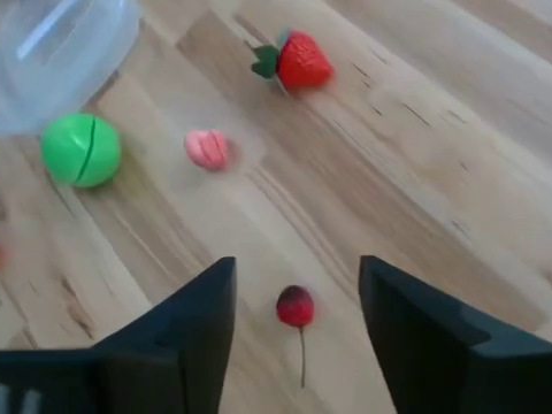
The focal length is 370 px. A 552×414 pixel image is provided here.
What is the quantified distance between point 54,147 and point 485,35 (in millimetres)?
270

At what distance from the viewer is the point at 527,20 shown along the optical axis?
211 millimetres

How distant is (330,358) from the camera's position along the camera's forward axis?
20.9 cm

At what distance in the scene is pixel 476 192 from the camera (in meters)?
0.204

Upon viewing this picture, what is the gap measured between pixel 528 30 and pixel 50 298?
0.354m

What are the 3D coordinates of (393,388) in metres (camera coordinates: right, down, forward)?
(0.027, 0.041, 0.085)

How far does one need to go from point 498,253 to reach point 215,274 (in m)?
0.167

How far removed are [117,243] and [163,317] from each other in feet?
0.699

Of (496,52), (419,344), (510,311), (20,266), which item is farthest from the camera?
(20,266)

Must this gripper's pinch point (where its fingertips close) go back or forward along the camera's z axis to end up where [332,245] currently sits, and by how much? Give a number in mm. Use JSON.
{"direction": "forward", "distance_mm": 110}

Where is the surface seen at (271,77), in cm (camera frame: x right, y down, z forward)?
(-0.3, -8.0, 23.1)

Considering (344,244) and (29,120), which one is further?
(29,120)

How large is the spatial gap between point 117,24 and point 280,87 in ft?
0.500

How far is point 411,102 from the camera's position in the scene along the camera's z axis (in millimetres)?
221

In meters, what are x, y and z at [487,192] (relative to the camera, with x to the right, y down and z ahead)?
(0.113, -0.008, 0.202)

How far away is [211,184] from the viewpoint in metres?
0.248

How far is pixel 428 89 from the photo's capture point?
220 mm

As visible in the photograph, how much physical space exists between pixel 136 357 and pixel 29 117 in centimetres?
33.3

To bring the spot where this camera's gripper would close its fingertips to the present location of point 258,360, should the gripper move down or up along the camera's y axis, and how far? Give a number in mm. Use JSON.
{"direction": "down", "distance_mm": 72}

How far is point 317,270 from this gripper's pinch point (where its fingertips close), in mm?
113

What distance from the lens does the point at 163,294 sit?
9.61 inches

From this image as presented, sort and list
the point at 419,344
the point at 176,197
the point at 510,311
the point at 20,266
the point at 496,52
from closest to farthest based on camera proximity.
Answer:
the point at 419,344, the point at 510,311, the point at 496,52, the point at 176,197, the point at 20,266

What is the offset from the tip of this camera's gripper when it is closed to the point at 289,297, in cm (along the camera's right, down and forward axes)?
(-0.1, 3.2, 10.1)

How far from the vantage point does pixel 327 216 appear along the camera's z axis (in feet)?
0.733

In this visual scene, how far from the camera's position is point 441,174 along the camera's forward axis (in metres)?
0.210

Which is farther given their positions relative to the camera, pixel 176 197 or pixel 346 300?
pixel 176 197
